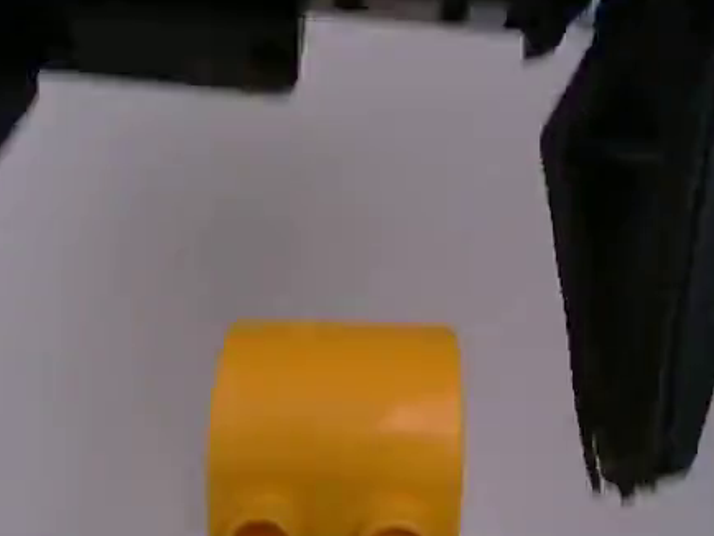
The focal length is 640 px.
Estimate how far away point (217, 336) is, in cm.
29.1
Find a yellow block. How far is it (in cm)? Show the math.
Pixel: (336, 421)
Edges: (209, 527), (458, 527)
Apparent span = 458 - 209 = 249 px
Actual span ≈ 3.1 cm
Depth = focal length × actual span / apparent span = 640 × 3.1 / 249 = 8.0 cm
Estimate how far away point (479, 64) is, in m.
0.391
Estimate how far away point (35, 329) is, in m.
0.280
